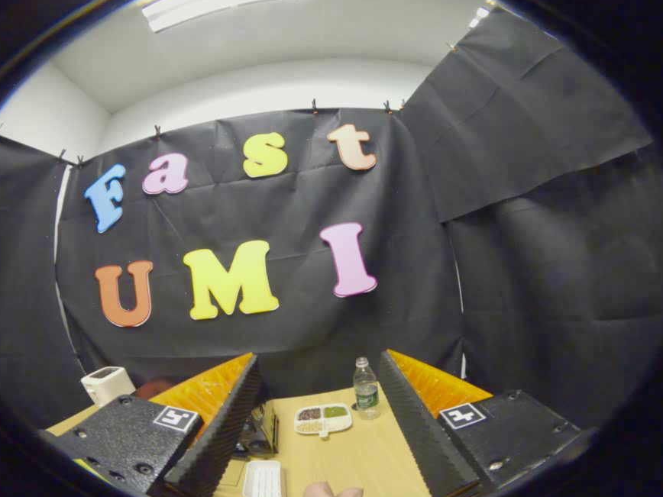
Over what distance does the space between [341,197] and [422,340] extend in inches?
27.51

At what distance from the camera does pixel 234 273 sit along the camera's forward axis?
31.84 inches

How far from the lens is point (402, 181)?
946 mm

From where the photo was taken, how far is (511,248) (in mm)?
593

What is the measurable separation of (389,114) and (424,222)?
628 mm

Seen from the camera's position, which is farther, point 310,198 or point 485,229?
point 310,198

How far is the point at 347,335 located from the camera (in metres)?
0.82

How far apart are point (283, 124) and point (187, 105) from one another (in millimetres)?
607

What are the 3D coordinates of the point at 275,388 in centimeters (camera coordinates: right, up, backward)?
(-19.5, -57.9, -74.5)

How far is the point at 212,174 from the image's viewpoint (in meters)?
0.86

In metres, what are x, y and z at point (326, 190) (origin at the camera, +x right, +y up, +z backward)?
(-0.016, 0.247, -0.897)

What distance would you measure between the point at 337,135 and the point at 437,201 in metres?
0.52

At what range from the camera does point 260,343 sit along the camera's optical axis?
77.0 centimetres

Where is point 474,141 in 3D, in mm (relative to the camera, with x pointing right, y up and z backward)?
(486, 406, -641)

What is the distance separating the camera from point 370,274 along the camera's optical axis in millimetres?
871

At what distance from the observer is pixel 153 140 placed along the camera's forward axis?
82.7cm

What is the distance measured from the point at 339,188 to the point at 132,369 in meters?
1.21

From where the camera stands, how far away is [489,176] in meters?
0.62

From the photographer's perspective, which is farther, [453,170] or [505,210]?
[453,170]

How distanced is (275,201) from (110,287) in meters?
0.79

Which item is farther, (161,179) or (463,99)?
(161,179)
